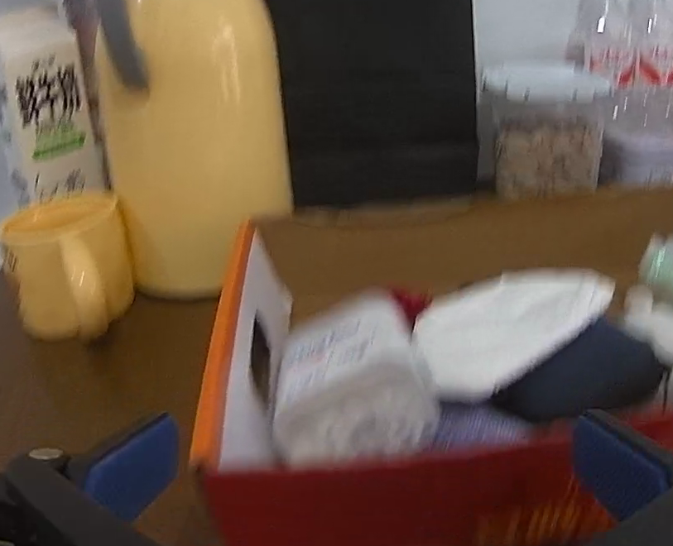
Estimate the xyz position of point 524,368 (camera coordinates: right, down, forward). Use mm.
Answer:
(77, 39, 243)

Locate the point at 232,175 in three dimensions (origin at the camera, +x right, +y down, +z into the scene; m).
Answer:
(-0.073, -0.068, 0.426)

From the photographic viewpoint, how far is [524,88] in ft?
1.640

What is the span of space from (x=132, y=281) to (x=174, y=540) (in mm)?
258

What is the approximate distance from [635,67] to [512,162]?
0.194 metres

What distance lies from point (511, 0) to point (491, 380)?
19.80 inches

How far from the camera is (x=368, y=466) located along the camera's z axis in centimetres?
18.0

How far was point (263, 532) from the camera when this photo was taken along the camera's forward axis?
0.193 m

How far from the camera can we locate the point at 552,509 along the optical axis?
199 millimetres

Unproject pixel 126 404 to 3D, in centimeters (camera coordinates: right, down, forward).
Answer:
(-12.1, 7.5, 33.4)

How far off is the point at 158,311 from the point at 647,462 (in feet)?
1.256

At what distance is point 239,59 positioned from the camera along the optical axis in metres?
0.405

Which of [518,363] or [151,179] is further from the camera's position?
[151,179]

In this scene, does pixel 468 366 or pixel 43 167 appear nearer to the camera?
pixel 468 366

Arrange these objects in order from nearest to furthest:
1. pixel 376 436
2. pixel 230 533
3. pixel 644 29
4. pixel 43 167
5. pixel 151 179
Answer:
pixel 230 533 → pixel 376 436 → pixel 151 179 → pixel 43 167 → pixel 644 29

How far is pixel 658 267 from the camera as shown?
32.8 cm

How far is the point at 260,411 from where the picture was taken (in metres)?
0.261

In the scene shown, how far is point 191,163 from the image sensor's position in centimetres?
41.1

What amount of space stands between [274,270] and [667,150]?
395mm

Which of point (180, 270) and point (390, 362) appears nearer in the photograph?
point (390, 362)

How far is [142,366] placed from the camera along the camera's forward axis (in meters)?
0.371

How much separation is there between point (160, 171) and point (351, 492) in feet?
0.965

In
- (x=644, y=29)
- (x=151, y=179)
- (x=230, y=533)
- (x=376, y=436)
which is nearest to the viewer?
(x=230, y=533)
